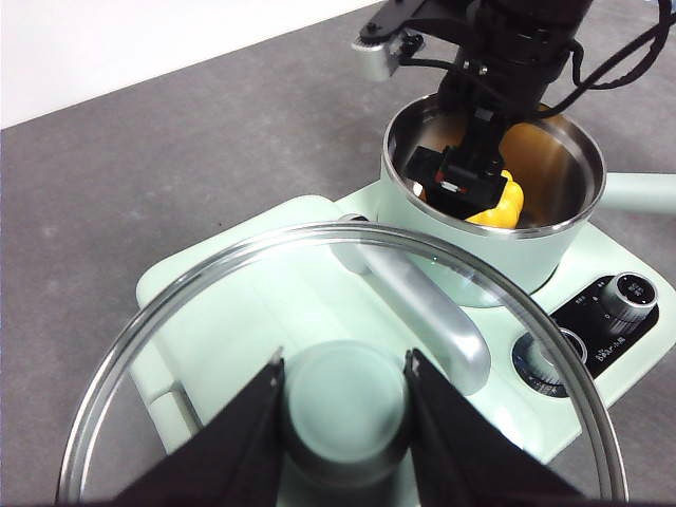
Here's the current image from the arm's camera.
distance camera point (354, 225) I'd say 17.1 cm.
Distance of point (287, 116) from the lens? Estimated at 60.4 cm.
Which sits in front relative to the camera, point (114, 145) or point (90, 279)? Point (90, 279) is closest.
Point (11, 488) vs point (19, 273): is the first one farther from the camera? No.
